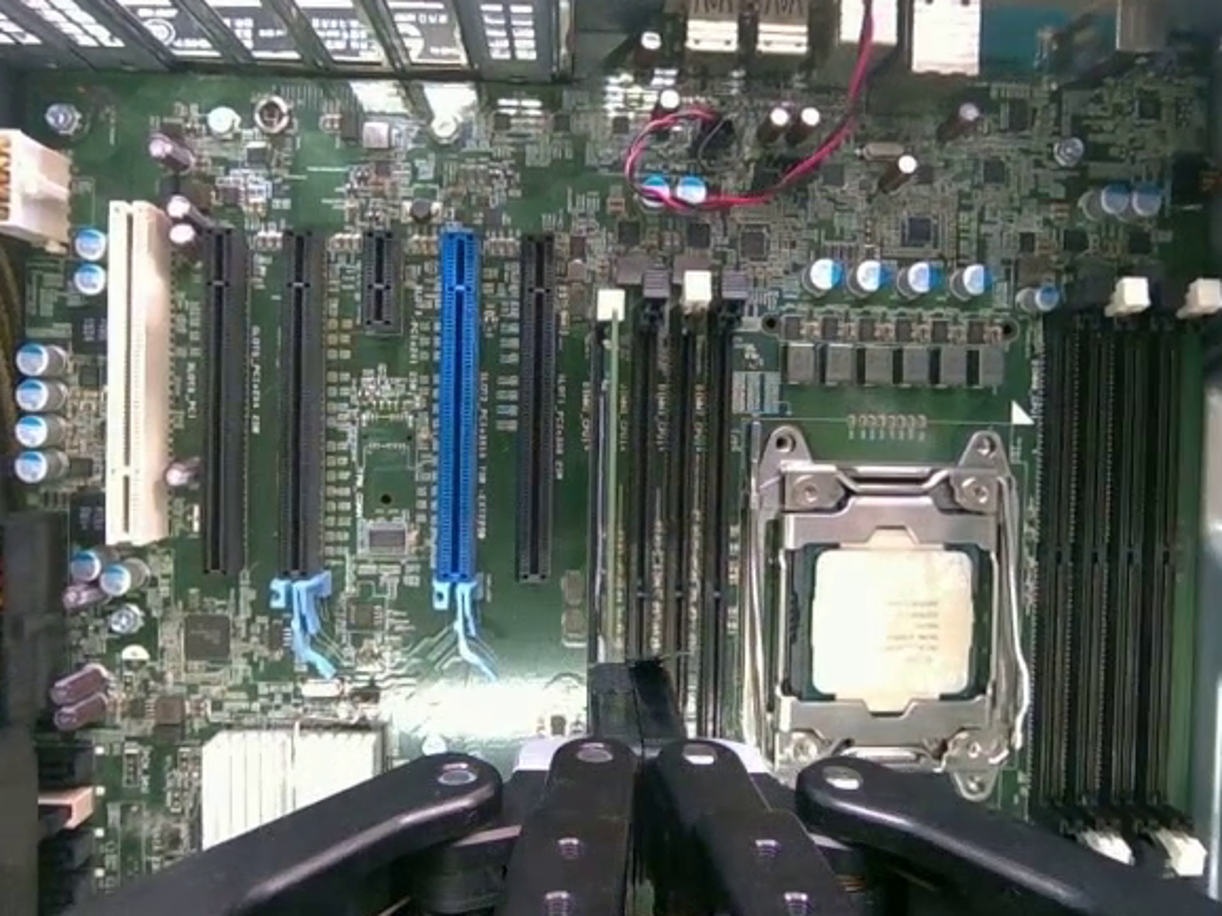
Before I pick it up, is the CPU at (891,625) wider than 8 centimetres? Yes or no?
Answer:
no
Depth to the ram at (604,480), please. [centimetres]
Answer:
22.3 centimetres from the camera.
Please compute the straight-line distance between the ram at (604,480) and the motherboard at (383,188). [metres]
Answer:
About 0.097 metres apart.
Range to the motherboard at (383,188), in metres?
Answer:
The camera is 0.221 metres from the motherboard at (383,188).
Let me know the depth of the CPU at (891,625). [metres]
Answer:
The CPU at (891,625) sits about 0.221 metres away.
